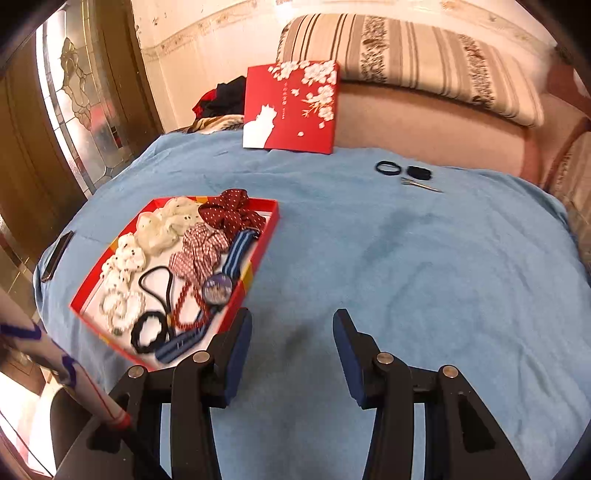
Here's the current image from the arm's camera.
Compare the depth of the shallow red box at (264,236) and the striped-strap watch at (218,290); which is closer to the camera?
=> The striped-strap watch
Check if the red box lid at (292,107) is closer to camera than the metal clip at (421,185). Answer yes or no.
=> No
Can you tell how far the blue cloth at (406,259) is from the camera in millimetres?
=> 260 mm
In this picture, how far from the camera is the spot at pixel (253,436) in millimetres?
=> 147 mm
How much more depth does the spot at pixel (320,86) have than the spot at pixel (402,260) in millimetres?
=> 140 mm
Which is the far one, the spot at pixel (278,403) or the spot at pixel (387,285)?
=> The spot at pixel (387,285)
